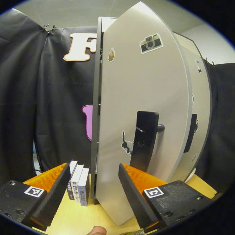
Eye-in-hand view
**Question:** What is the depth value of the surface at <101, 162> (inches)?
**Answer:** around 12.2 in

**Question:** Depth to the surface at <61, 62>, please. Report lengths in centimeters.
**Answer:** around 56.6 cm

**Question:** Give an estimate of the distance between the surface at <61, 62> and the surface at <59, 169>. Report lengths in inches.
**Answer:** around 29.0 in

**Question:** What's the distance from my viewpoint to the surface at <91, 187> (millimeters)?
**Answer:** around 351 mm

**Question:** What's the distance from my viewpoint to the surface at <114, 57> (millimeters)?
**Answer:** around 236 mm

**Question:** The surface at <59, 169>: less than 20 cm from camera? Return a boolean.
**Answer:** true

